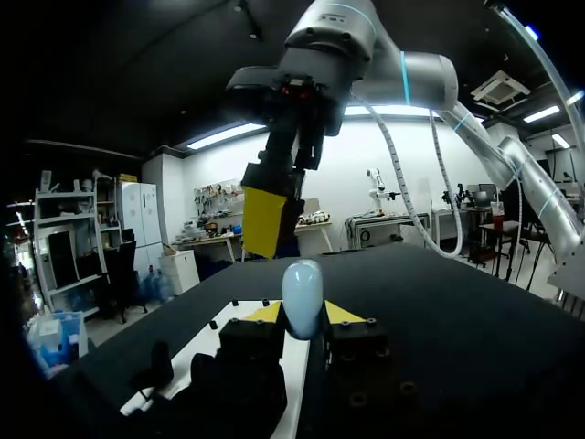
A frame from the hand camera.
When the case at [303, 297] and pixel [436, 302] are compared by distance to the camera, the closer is the case at [303, 297].
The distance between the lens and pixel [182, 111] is 2.59 meters.
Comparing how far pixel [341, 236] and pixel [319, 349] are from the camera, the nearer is pixel [319, 349].
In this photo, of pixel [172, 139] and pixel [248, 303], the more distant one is pixel [172, 139].
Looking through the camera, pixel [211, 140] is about 2.83 meters away.
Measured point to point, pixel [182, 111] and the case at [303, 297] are 4.14 meters apart.
